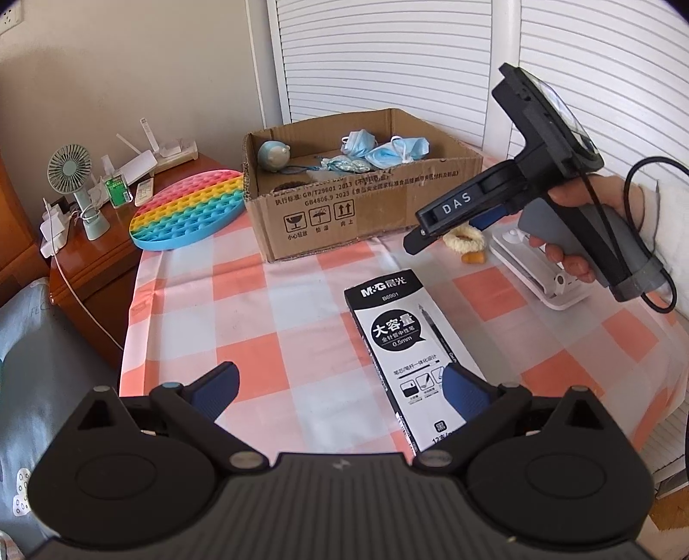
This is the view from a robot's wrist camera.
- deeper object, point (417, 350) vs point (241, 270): Point (241, 270)
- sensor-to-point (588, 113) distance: 0.319 m
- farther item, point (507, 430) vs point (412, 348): Point (412, 348)
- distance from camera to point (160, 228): 0.385 m
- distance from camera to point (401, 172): 0.293 m
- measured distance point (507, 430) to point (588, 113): 0.510 m
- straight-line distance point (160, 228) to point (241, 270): 0.167 m
